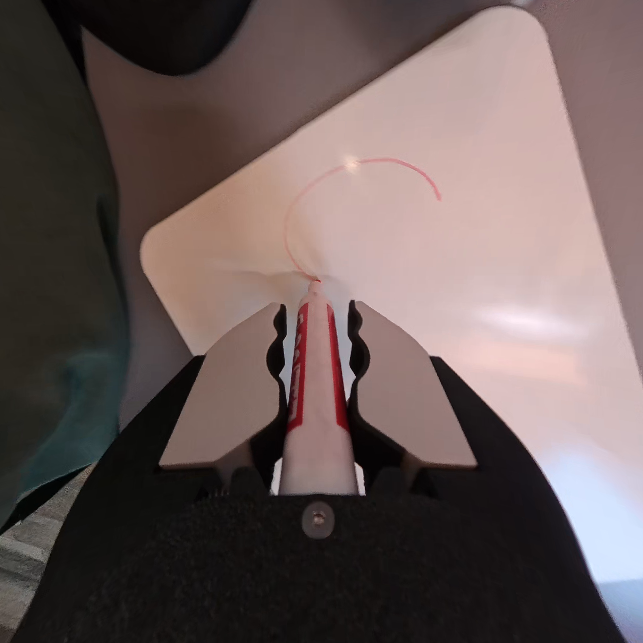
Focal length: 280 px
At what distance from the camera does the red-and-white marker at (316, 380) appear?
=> 8.3 cm
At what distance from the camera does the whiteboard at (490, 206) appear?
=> 13.9 cm
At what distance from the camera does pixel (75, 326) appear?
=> 15.9 cm
